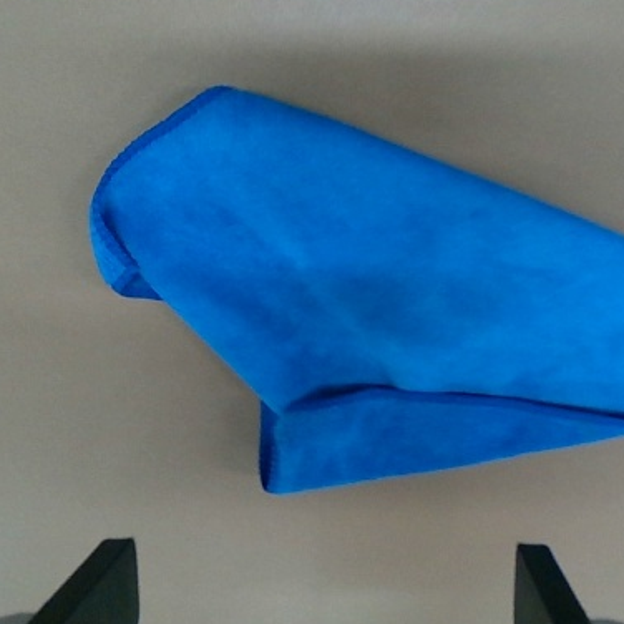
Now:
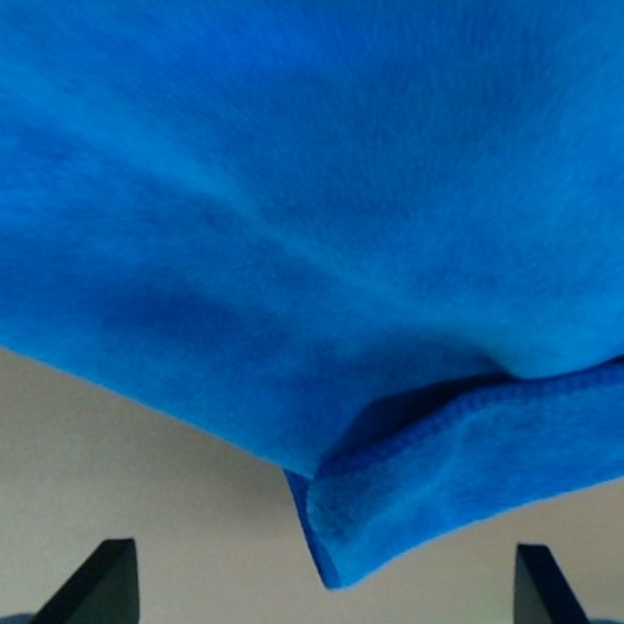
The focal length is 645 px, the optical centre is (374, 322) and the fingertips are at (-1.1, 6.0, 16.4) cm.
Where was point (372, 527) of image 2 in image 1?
[304, 452]
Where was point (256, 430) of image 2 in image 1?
[263, 377]
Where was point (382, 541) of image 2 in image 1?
[306, 469]
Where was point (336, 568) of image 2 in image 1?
[279, 469]
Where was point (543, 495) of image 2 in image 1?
[398, 471]
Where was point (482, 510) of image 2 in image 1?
[364, 472]
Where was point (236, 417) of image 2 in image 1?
[257, 367]
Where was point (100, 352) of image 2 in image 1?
[207, 314]
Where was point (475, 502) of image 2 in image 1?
[361, 465]
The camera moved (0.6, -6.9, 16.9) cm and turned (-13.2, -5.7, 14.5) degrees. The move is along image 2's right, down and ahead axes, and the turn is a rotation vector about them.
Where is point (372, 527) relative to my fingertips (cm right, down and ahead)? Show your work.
Same point in image 1: (304, 452)
Lens distortion: small
With the camera's turn undone = (304, 452) rotated by (13.2, 5.7, -14.5) degrees = (384, 308)
Parallax in y = 308 - 527 = -219 px
Pixels from centre = 308 - 322 = -14 px
Depth = (focal length * move down - pixels from centre * move ahead) / parallax = (645 * (-6.9) - (-14) * 16.9) / (-219) = (-4450.5 - (-236.6)) / (-219) = -4213.9 / (-219) = 19.2 cm
Right of the camera = (x - centre x) * depth / focal length = (372 - 374) * 19.2 / 645 = -0.1 cm
Down from the camera = (y - centre y) * depth / focal length = (527 - 322) * 19.2 / 645 = 6.1 cm
Offset = (right, down, depth) - fingertips = (-0.1, 6.1, 19.2) - (-1.1, 6.0, 16.4) = (1.0, 0.1, 2.8) cm
Between the fingers? no
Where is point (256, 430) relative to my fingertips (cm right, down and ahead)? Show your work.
Same point in image 1: (263, 377)
Lens distortion: small
With the camera's turn undone = (263, 377) rotated by (13.2, 5.7, -14.5) degrees = (326, 247)
Parallax in y = 247 - 430 = -183 px
Pixels from centre = 247 - 322 = -75 px
Depth = (focal length * move down - pixels from centre * move ahead) / parallax = (645 * (-6.9) - (-75) * 16.9) / (-183) = (-4450.5 - (-1267.5)) / (-183) = -3183 / (-183) = 17.4 cm
Right of the camera = (x - centre x) * depth / focal length = (256 - 374) * 17.4 / 645 = -3.2 cm
Down from the camera = (y - centre y) * depth / focal length = (430 - 322) * 17.4 / 645 = 2.9 cm
Offset = (right, down, depth) - fingertips = (-3.2, 2.9, 17.4) - (-1.1, 6.0, 16.4) = (-2.1, -3.1, 1.0) cm
Between the fingers? no
